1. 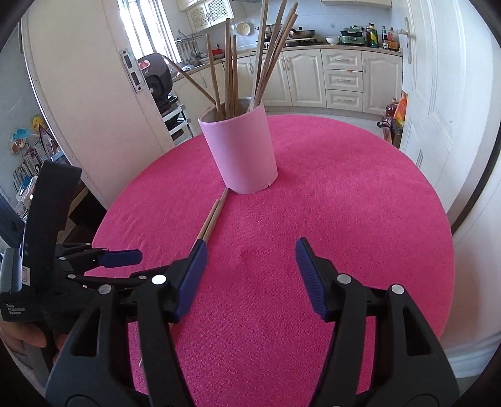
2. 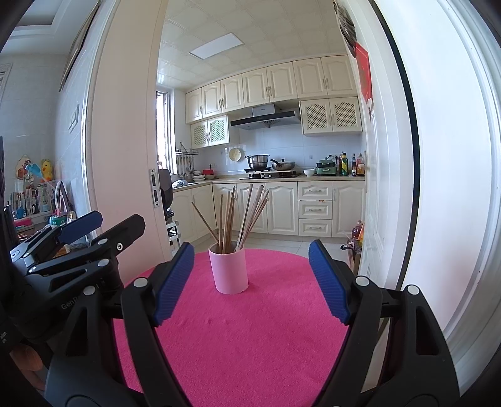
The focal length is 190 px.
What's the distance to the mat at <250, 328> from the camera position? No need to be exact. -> 28 cm.
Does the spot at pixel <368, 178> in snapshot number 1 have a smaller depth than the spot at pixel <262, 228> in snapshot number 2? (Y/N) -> Y.
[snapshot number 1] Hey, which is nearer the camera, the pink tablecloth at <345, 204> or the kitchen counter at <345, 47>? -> The pink tablecloth.
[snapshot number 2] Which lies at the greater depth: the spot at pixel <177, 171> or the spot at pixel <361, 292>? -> The spot at pixel <177, 171>.
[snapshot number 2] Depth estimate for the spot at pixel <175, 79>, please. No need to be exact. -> 231 cm.
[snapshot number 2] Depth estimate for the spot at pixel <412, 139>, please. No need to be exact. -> 31 cm.
